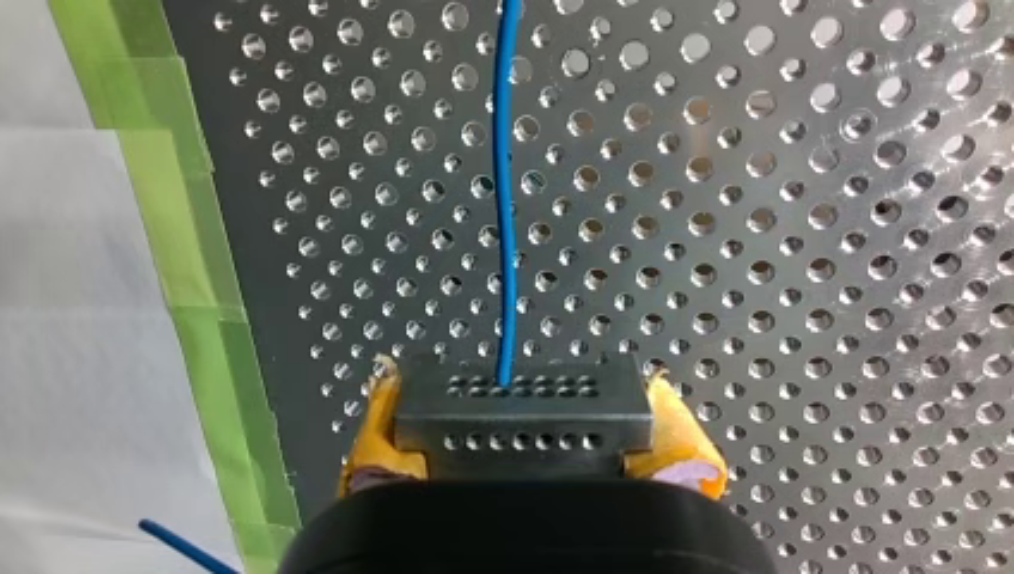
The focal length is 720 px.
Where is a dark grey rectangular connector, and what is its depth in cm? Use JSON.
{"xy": [551, 426], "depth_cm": 11.3}
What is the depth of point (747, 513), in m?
0.31
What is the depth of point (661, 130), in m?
0.25
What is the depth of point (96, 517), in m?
0.43
